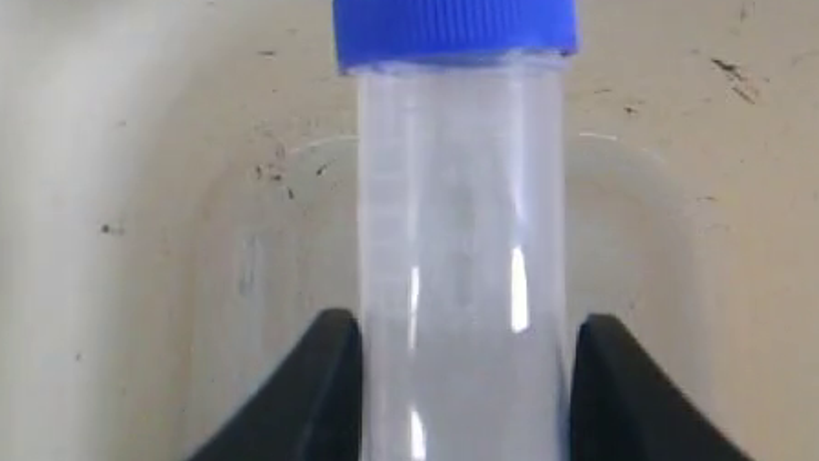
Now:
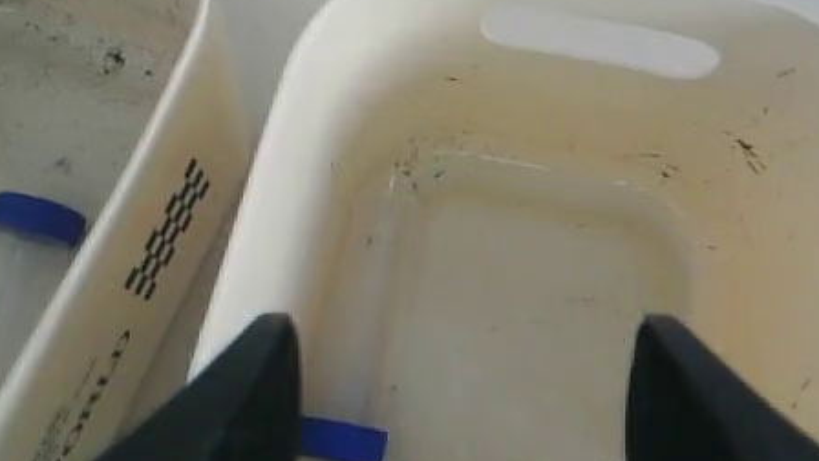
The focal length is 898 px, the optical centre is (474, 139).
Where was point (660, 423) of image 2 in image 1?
on the gripper
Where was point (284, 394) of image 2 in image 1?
on the gripper
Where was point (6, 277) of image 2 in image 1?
out of view
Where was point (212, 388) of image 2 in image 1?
on the gripper
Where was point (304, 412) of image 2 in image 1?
on the gripper
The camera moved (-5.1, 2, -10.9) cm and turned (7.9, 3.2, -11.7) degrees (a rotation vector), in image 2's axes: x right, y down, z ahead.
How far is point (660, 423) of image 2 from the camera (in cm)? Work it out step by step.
Match in image 1: it moves with the camera, so can't triangulate
Depth by eye ≈ 10.3 cm
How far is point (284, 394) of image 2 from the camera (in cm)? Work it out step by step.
Match in image 1: it moves with the camera, so can't triangulate
Depth by eye ≈ 10.2 cm
